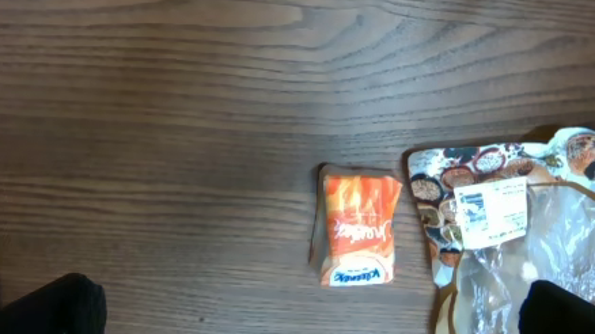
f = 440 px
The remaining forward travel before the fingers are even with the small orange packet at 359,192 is 16.5 centimetres.
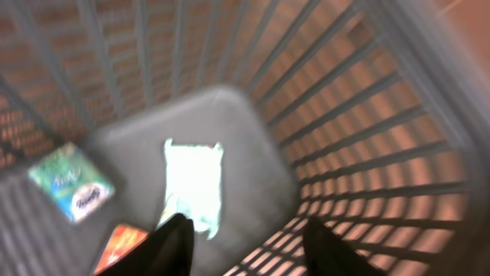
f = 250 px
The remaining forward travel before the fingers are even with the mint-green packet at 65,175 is 15.0 centimetres.
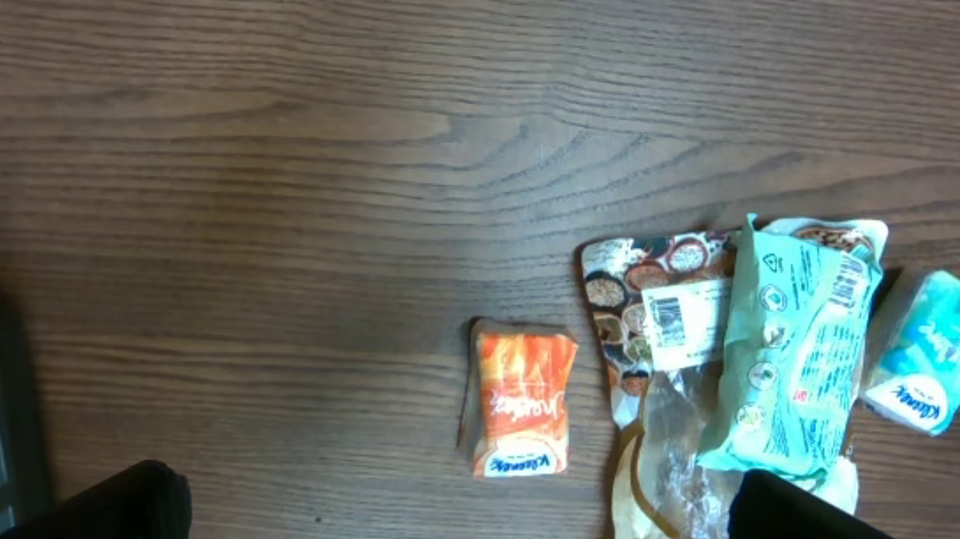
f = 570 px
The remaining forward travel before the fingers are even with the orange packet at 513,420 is 14.9 centimetres.
